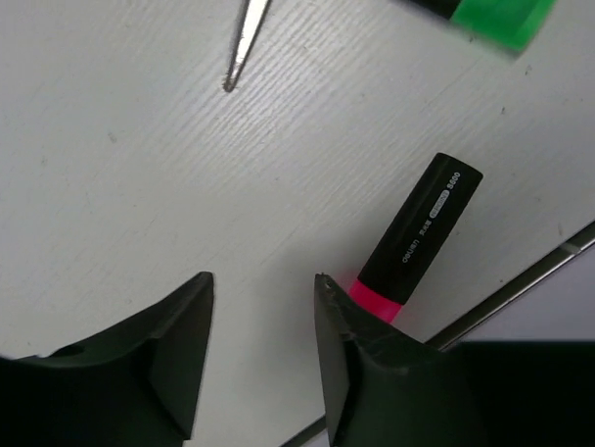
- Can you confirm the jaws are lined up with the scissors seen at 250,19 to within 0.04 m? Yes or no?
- No
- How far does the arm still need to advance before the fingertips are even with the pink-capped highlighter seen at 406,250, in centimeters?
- 3.1 cm
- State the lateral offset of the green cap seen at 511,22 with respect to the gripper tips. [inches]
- Right: 3.9 in
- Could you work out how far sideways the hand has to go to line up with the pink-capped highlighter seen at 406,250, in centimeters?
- Right: 6.8 cm
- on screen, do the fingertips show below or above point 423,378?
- Above
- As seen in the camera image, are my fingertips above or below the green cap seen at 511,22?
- Below
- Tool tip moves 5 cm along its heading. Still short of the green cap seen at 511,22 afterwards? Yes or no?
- Yes
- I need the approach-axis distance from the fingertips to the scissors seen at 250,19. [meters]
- 0.117 m
